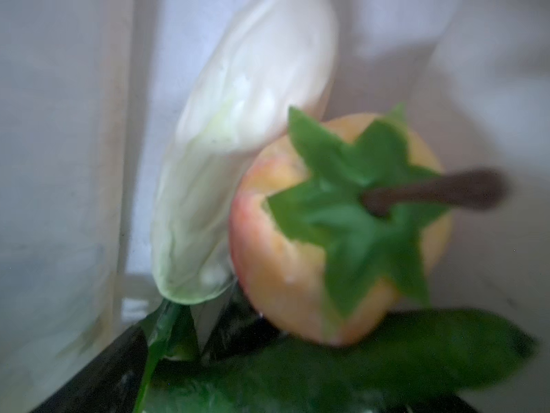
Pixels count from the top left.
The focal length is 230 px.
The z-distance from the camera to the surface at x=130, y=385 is 3.1 inches.
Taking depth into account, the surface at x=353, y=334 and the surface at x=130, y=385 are 3.1 inches apart.
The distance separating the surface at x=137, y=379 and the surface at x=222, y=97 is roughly 4.0 inches.
